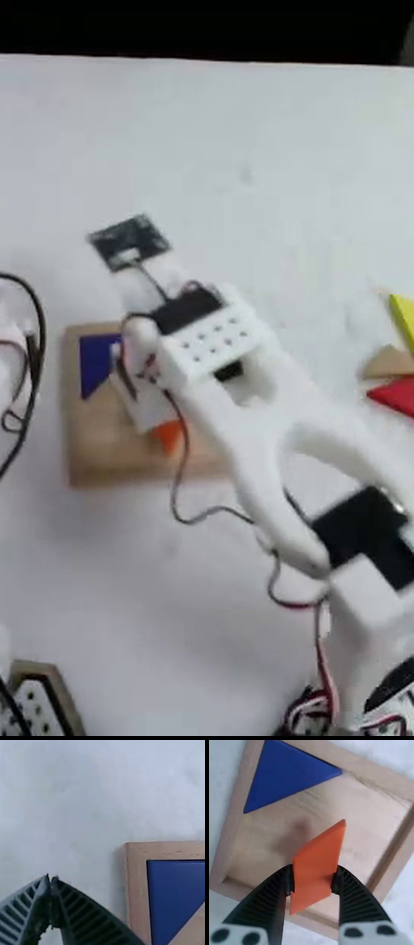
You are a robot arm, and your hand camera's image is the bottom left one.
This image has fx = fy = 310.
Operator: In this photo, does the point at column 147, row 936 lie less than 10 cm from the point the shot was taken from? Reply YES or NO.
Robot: NO
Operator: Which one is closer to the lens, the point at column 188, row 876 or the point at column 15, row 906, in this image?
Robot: The point at column 15, row 906 is closer to the camera.
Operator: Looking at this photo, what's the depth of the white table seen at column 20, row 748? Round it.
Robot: Its depth is about 15 cm.
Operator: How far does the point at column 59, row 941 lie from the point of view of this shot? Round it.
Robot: Approximately 15 cm.
